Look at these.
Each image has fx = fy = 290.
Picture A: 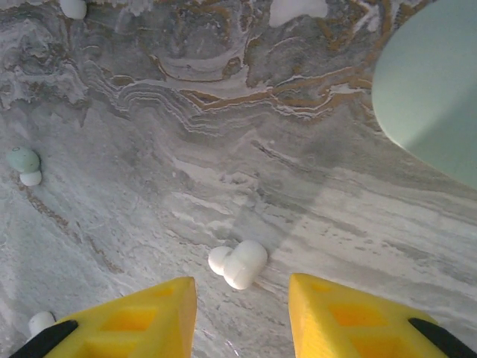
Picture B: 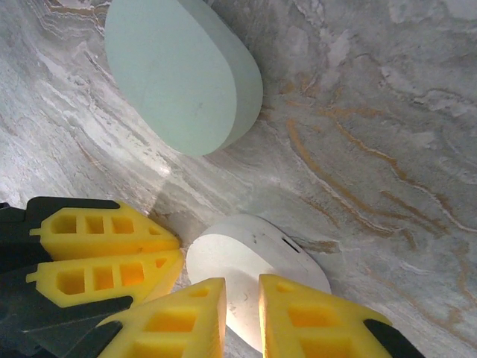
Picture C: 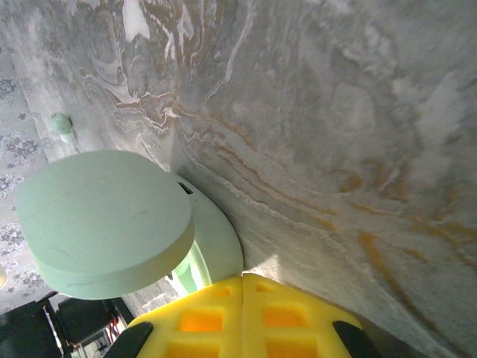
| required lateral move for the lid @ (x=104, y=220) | left |
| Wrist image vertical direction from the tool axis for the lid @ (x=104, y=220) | up |
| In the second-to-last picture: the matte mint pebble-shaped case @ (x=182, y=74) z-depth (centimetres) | 9 |
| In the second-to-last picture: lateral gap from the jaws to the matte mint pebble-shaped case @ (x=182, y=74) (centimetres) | 2 left |
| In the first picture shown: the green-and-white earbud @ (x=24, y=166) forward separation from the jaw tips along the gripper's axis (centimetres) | 10 |
